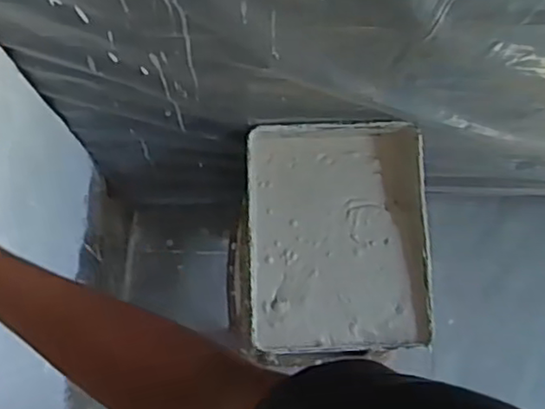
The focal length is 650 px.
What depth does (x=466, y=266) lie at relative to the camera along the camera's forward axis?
141.6 cm

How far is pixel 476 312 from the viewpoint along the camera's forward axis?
55.68 inches

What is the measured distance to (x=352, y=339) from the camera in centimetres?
97.4

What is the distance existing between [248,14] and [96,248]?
2.083 feet

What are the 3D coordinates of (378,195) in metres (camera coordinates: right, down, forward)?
(0.170, -0.015, 1.052)

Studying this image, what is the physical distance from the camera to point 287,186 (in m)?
1.034

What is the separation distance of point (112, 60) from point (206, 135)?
27.2 centimetres

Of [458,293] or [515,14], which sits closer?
[515,14]

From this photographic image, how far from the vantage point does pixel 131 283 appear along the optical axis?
4.727 feet

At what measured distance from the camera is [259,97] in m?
0.921

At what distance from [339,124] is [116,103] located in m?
0.339

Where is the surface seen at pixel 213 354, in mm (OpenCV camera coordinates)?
(-42, 106, 459)

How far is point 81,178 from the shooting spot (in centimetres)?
107.2

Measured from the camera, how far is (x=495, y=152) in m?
1.147

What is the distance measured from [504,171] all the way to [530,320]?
1.344 feet

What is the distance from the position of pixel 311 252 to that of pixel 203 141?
0.833ft

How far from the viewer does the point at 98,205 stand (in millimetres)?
1168

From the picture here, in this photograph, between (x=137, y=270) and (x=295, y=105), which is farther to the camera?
(x=137, y=270)

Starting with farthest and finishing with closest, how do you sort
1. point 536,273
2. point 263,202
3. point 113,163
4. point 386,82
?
point 536,273 > point 113,163 > point 263,202 > point 386,82

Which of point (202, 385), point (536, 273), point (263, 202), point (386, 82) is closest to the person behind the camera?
point (202, 385)

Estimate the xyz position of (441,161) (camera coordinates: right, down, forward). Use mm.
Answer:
(326, -83, 1264)

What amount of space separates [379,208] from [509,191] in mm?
410

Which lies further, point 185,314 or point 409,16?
point 185,314
